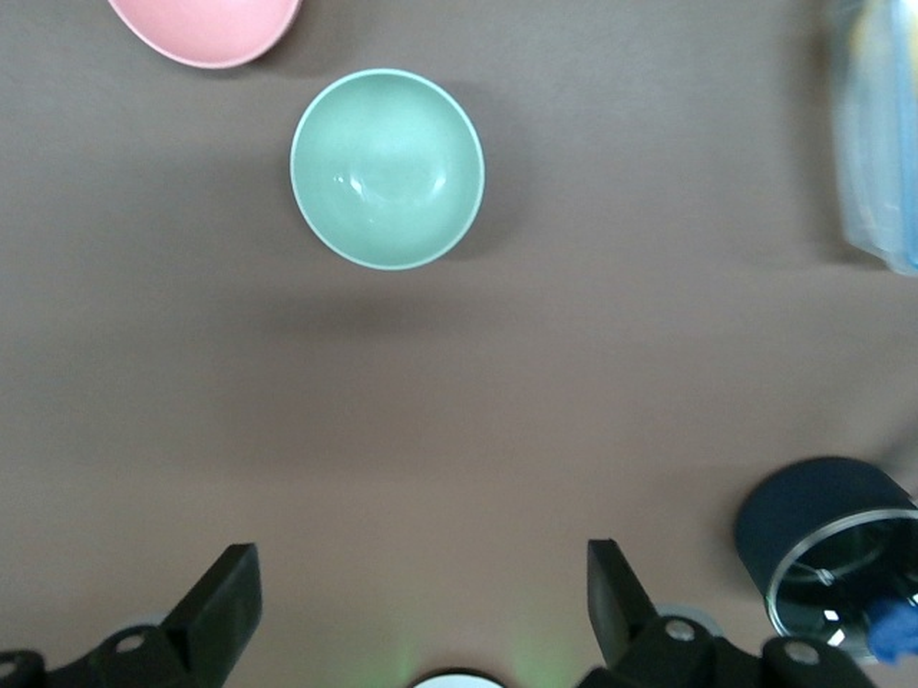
Prompt: Is the green bowl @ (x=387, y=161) left or right of the robot hand?
Response: left

Prompt: For the green bowl, give the up-or-down offset from the gripper's boresight in the wrist image.
Response: up 0.170 meters

Prompt: Looking at this photo, what's the depth of the green bowl?
Response: 0.423 meters

